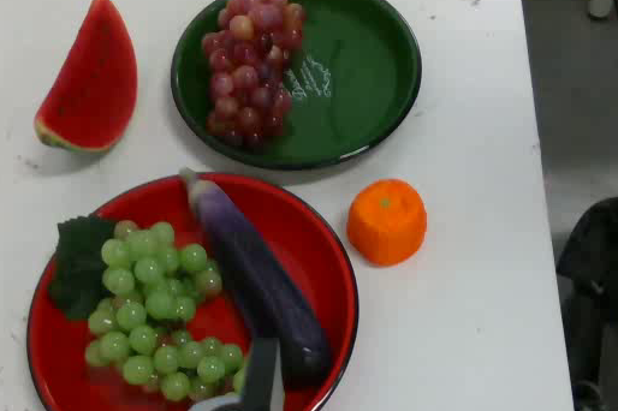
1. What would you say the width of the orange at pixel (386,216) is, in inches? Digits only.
2.5
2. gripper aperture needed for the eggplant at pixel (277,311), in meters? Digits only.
0.044
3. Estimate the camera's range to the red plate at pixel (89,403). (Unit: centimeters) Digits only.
53.0
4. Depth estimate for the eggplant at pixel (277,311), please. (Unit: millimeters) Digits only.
519
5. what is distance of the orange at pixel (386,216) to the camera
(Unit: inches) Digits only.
21.6
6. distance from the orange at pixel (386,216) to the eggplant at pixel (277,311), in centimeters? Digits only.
11.2
